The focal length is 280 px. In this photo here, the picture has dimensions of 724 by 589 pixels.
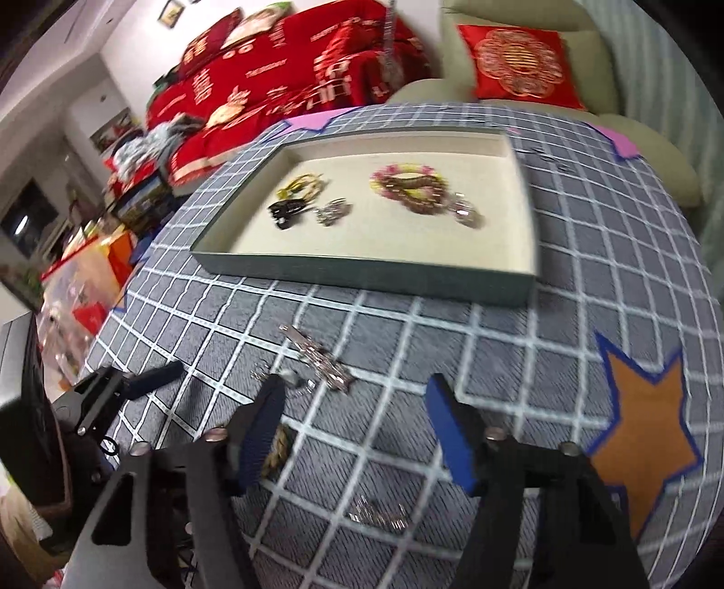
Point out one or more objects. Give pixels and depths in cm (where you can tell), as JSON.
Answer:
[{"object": "hair clip", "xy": [317, 354], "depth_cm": 17.7}, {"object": "orange star", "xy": [647, 435]}]

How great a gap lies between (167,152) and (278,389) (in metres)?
1.937

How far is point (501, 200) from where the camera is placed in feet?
0.688

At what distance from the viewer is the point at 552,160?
0.230 meters

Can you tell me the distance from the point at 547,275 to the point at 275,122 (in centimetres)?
115.5

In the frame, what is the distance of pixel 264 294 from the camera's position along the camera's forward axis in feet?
0.720

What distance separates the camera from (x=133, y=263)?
1.607 ft

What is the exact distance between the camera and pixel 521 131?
0.277 metres

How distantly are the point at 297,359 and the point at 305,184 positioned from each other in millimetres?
213

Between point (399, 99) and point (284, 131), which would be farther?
point (399, 99)

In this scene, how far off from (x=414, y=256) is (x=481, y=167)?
14.8 centimetres

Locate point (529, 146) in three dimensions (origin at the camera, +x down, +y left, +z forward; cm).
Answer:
(-20.5, -22.0, 25.3)

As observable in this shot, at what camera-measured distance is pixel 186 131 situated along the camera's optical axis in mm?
1307

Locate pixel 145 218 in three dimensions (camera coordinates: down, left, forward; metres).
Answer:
(-0.245, 0.556, 0.561)

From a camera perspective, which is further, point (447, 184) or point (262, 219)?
point (262, 219)

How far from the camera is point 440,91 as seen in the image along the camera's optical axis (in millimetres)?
581

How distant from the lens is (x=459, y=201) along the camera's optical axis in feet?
0.654

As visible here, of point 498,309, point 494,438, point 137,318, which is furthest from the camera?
point 137,318
